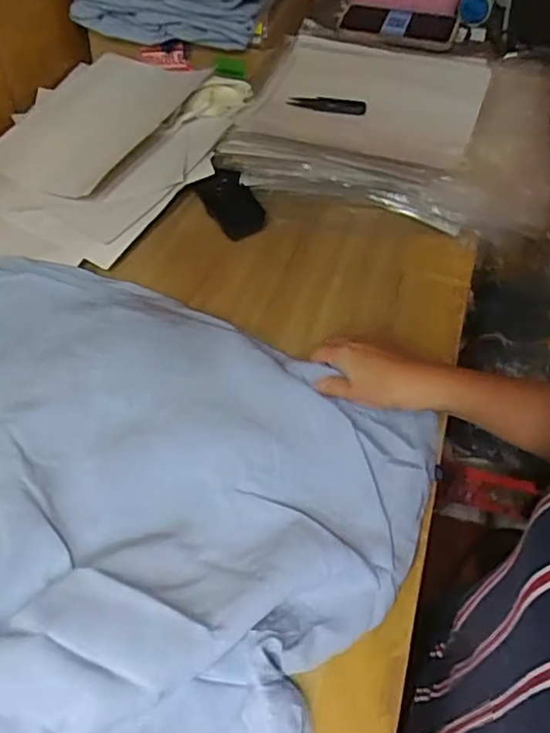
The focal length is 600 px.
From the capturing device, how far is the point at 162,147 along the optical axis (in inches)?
28.58

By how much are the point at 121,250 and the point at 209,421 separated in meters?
0.245

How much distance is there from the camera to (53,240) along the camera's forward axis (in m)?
0.642

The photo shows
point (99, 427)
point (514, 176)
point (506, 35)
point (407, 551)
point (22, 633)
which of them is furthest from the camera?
point (506, 35)

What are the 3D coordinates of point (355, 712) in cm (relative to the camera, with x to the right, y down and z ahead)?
(5.1, 21.9, 39.5)

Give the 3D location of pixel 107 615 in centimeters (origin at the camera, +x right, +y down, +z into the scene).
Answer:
(-10.8, 16.0, 39.9)

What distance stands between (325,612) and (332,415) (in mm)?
150

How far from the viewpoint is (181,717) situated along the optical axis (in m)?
0.393

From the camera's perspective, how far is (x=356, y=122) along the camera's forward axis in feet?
2.274

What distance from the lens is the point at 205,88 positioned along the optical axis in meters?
0.731

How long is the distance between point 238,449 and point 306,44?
1.941 feet

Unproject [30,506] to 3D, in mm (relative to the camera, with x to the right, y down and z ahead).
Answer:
(-184, 104, 462)

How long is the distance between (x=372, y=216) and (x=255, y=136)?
163 millimetres

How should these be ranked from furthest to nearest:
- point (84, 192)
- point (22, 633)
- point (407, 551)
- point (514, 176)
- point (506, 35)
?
point (506, 35) > point (84, 192) > point (514, 176) > point (407, 551) > point (22, 633)

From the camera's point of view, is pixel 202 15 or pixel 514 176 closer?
pixel 514 176

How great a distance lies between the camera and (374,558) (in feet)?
1.452

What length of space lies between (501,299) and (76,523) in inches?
37.07

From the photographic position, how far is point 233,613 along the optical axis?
1.328 feet

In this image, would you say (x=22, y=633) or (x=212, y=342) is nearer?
(x=22, y=633)

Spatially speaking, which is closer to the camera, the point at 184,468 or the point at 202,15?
the point at 184,468

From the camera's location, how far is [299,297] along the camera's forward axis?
0.621 metres

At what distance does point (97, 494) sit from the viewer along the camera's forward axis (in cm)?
48.1

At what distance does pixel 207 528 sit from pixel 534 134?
53.7 centimetres
